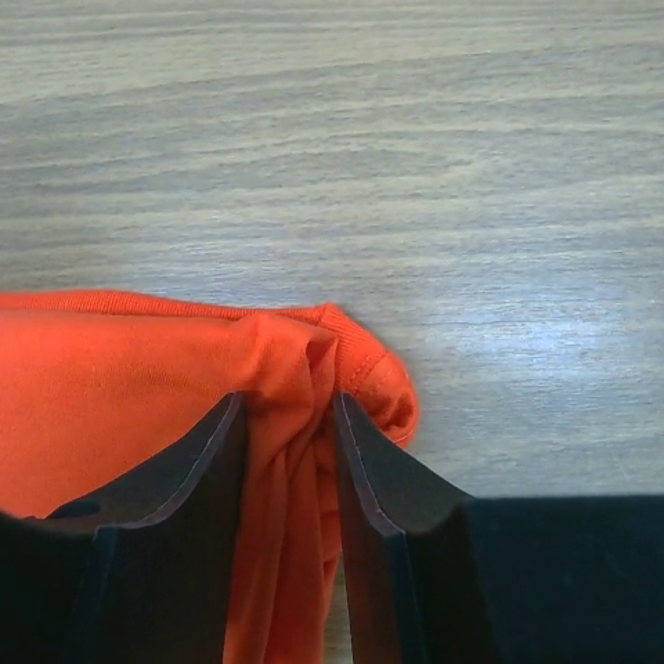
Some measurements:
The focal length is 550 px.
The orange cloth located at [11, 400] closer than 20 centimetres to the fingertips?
Yes.
